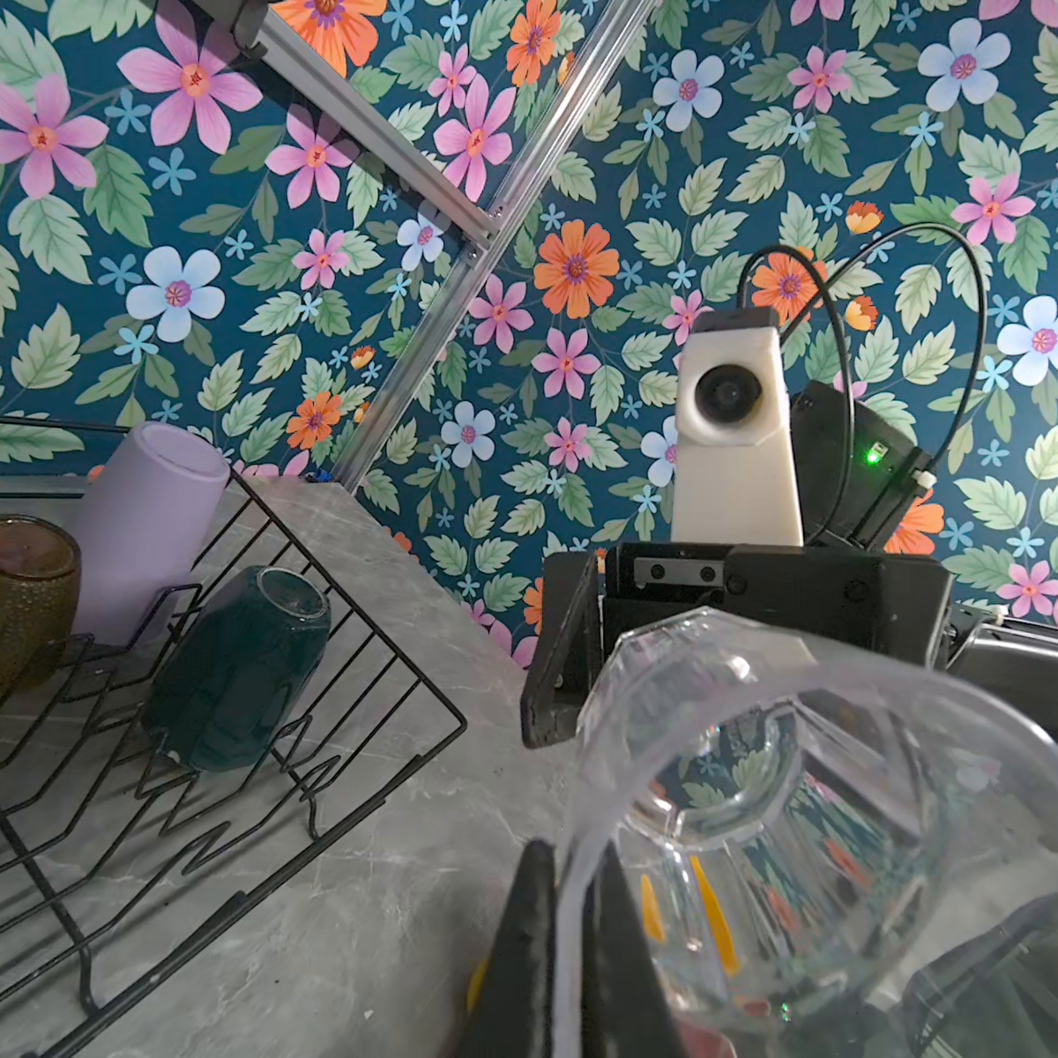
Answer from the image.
Distance of the lilac tumbler located at (147, 504) from the lens (m)? Use a full sentence.
=> Measured from the camera, the lilac tumbler located at (147, 504) is 0.377 meters away.
Determine the length of the lilac tumbler located at (147, 504). Measure in m. Use a full sentence.
=> Tip to tip, the lilac tumbler located at (147, 504) measures about 0.144 meters.
what depth is the dark teal mug located at (235, 674) at
Measure in m. Use a full sentence.
=> Seen from the camera, the dark teal mug located at (235, 674) lies at a depth of 0.366 meters.
